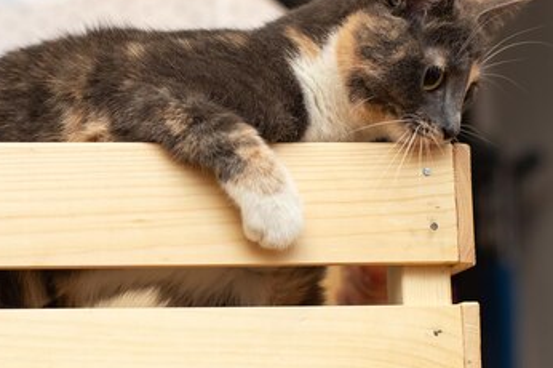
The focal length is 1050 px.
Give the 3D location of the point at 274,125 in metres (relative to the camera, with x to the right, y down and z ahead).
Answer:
(0.00, -0.05, 0.99)

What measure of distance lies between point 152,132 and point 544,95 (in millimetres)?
2323

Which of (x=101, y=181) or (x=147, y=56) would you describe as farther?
(x=147, y=56)

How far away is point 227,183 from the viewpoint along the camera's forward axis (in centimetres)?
85

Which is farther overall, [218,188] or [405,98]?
[405,98]

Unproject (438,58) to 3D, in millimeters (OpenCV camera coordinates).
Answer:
(159, -123, 1046)

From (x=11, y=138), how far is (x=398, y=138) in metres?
0.36

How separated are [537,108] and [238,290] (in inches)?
86.1

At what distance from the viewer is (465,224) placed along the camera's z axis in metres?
0.87

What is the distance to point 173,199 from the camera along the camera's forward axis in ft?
2.76

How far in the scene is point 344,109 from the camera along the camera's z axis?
1057 millimetres

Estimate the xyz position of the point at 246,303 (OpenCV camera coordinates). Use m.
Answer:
(-0.03, 0.12, 1.05)

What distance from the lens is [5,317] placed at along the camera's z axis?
0.80 m

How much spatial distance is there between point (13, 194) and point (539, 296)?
2.46 metres

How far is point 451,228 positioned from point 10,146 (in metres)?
0.36

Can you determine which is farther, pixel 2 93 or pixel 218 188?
pixel 2 93

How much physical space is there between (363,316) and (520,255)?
2375 millimetres

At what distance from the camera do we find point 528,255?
312 centimetres

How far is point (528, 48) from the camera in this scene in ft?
9.57

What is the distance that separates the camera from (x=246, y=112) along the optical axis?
982 mm

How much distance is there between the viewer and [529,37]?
2.87 metres
